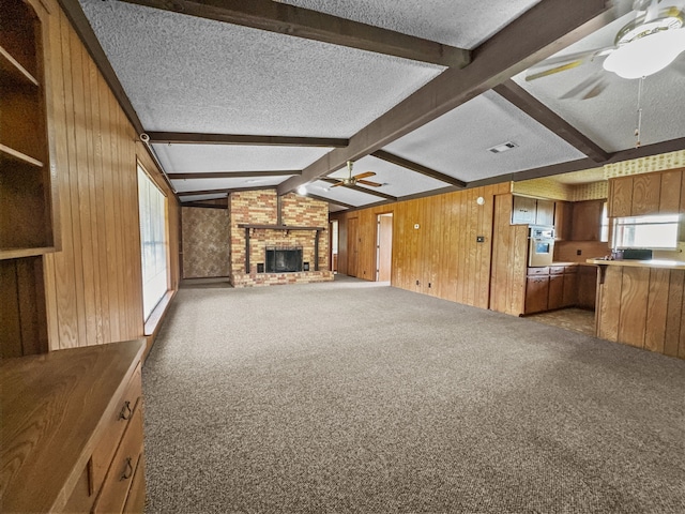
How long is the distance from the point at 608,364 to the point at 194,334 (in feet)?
14.7

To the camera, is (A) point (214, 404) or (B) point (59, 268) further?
(A) point (214, 404)

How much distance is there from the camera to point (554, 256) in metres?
5.97

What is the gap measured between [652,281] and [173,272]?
7741mm

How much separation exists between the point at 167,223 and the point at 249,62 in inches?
175

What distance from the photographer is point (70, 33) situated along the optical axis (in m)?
1.48

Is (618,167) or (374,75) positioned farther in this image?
(618,167)

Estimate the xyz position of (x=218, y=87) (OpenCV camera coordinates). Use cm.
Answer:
(-103, -141, 239)

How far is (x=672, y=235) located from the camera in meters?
3.66

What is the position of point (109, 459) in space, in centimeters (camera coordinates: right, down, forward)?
(-66, 58, 82)

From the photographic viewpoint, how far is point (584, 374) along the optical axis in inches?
103

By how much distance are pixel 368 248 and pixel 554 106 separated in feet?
20.4

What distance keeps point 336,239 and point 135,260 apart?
351 inches

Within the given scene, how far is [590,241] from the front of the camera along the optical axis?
5.60 meters

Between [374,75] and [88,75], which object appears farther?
[374,75]

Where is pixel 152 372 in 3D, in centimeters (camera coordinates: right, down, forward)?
(-166, 100, 252)

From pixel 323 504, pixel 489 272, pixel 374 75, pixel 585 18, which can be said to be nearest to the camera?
pixel 323 504

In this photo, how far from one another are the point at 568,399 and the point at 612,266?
244 centimetres

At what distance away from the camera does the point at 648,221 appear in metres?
3.92

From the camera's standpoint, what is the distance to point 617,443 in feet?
5.65

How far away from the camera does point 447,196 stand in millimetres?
6043

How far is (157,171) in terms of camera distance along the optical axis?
436 centimetres

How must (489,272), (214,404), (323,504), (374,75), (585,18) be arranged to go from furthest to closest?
1. (489,272)
2. (374,75)
3. (214,404)
4. (585,18)
5. (323,504)
